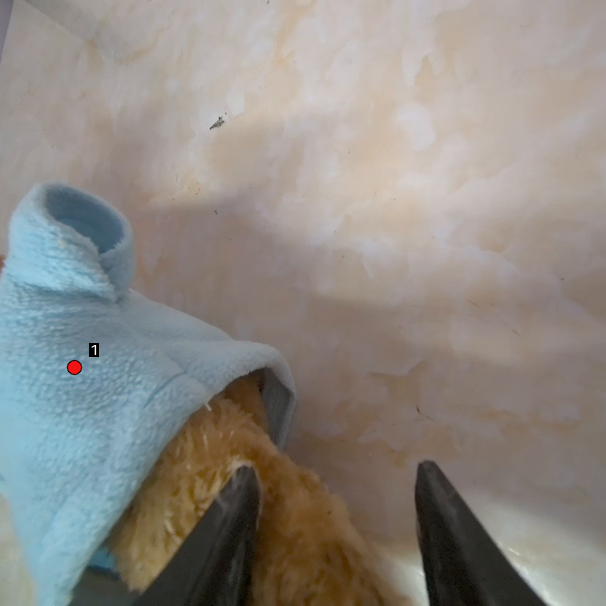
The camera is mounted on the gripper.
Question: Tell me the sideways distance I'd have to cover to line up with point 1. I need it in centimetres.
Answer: left: 7.5 centimeters

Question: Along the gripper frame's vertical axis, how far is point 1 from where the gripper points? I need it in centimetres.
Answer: up: 2.3 centimeters

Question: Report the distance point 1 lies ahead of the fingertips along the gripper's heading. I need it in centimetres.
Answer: roughly 1.9 centimeters

